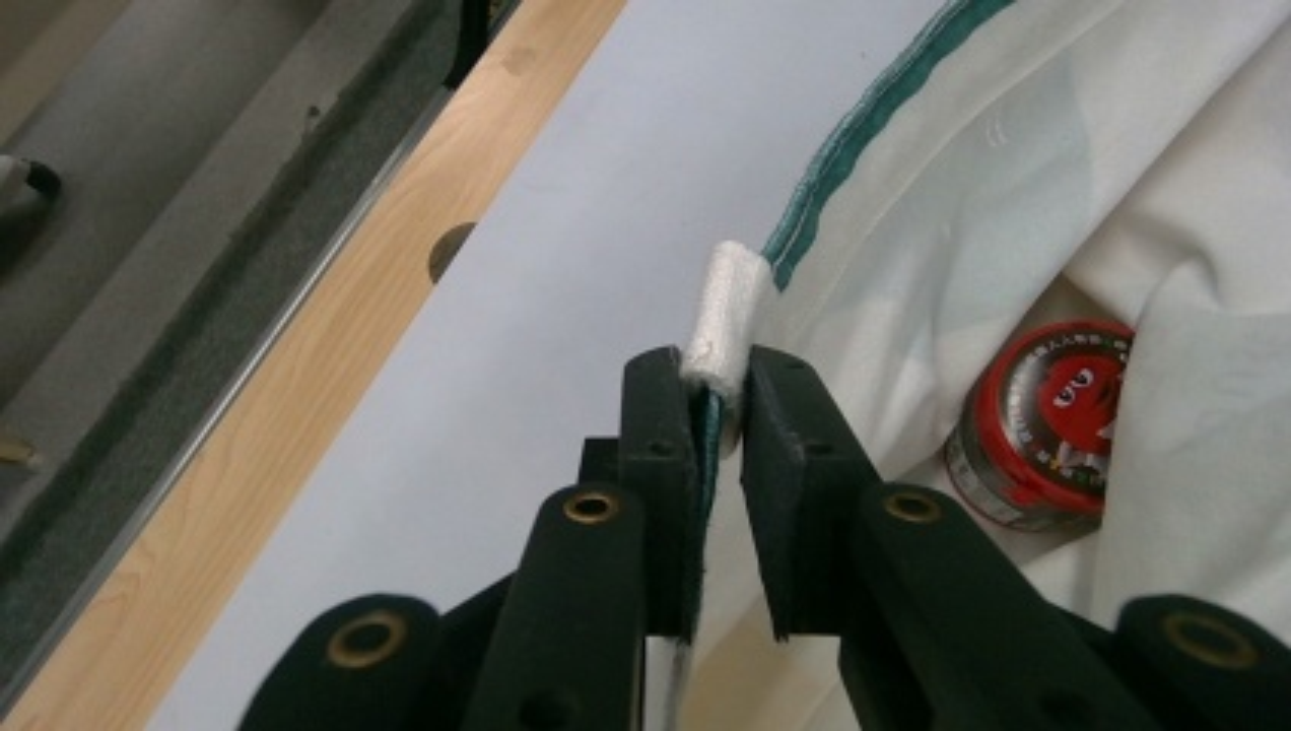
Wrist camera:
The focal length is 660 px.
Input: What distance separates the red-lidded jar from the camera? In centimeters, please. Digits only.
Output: 21.5
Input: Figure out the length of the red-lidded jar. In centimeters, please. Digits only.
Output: 7.2
